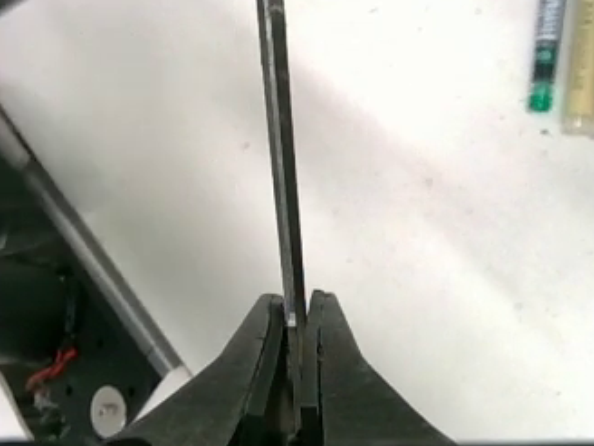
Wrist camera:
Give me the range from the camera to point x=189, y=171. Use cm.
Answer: 42 cm.
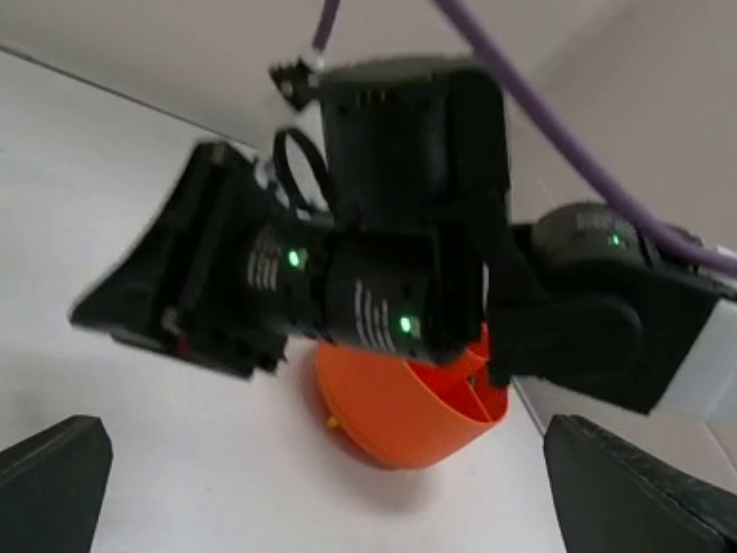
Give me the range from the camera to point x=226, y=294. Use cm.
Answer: 33 cm.
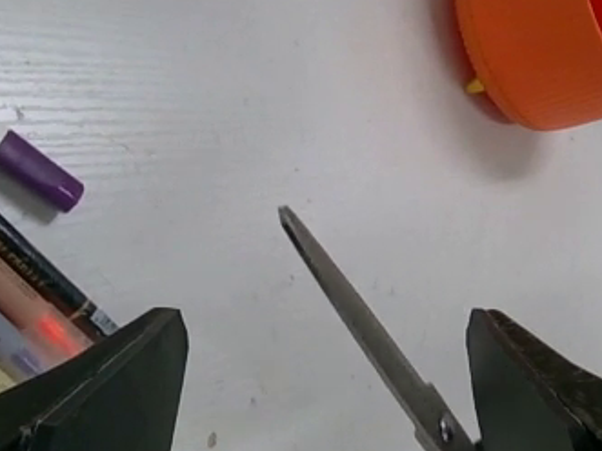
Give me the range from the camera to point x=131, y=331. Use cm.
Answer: 13 cm.
